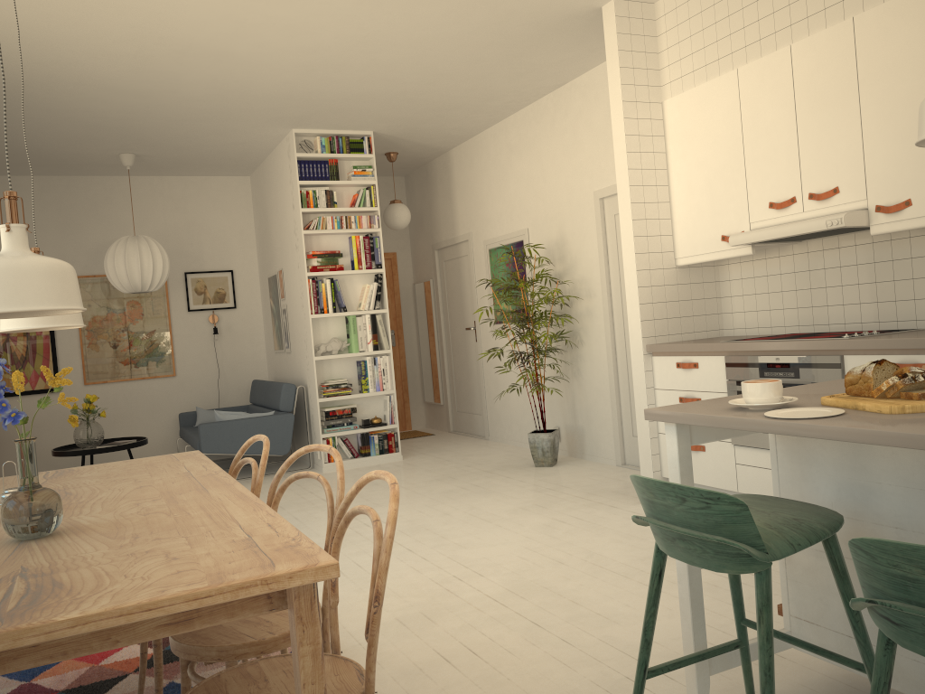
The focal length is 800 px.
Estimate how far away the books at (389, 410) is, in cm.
711.8
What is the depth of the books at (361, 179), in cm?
708.1
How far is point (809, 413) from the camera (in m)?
1.790
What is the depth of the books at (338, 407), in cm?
695.8
